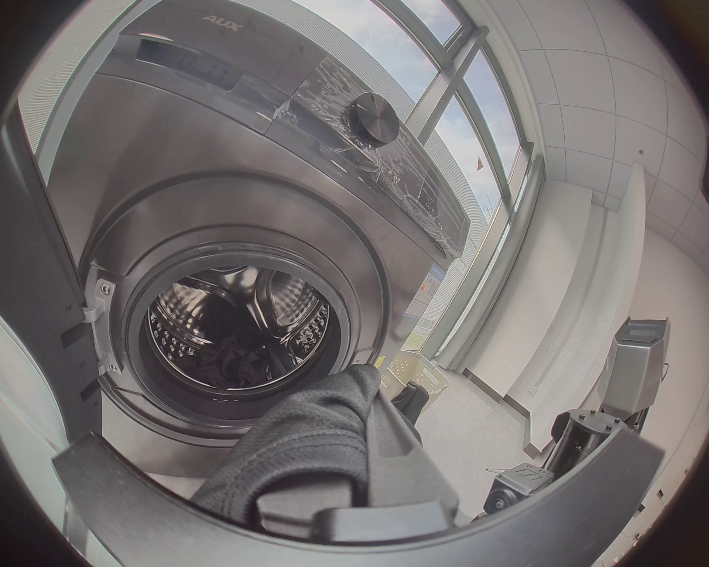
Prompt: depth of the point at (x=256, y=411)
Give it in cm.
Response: about 29.2cm

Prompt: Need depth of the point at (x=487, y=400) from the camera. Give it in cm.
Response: about 162.7cm

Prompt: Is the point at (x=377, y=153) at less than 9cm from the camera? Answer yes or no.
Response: no

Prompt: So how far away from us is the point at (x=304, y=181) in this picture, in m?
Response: about 0.168m

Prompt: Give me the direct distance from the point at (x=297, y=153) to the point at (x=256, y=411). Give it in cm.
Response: about 40.7cm

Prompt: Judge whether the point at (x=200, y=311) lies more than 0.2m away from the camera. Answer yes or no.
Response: yes

